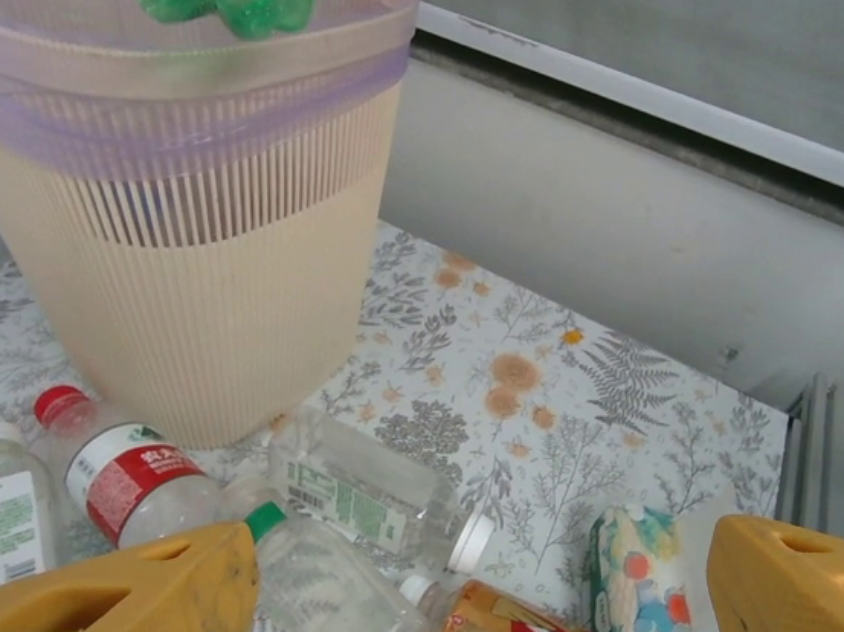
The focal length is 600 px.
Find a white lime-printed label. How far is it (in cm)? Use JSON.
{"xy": [328, 496], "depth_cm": 40.5}
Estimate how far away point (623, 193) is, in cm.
69.7
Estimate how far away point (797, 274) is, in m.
0.65
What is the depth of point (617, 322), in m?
0.80
